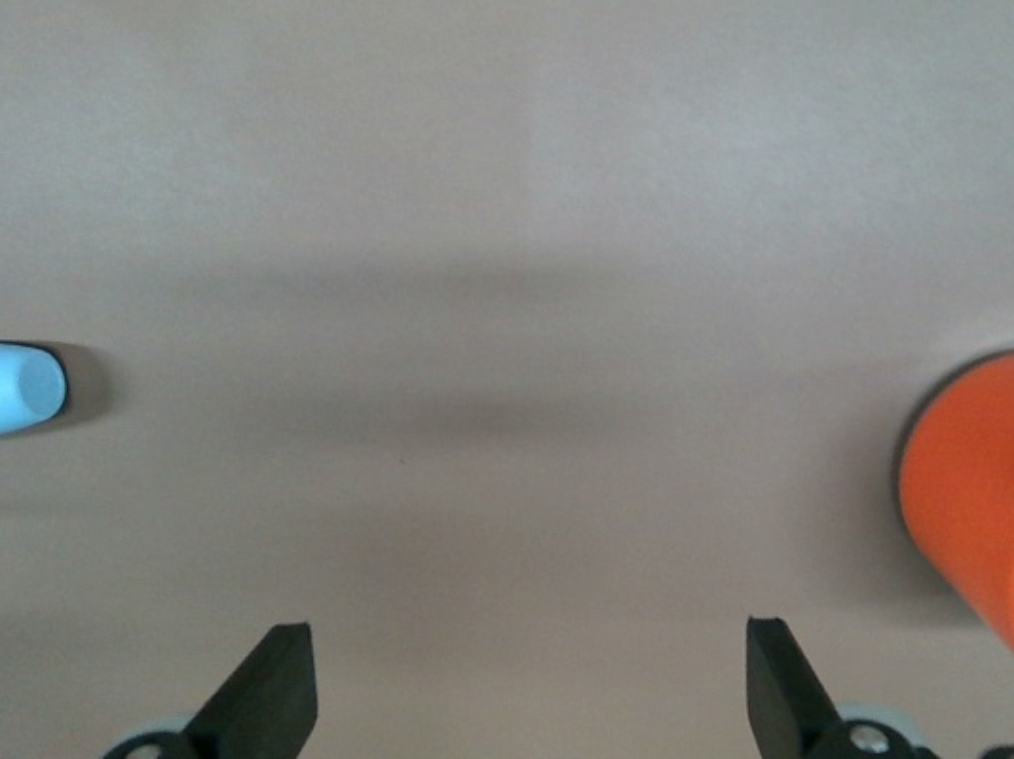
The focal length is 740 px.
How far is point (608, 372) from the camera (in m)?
0.530
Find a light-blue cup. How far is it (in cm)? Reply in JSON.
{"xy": [16, 380], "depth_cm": 50.5}
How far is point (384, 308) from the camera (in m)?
0.531
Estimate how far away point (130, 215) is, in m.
0.530
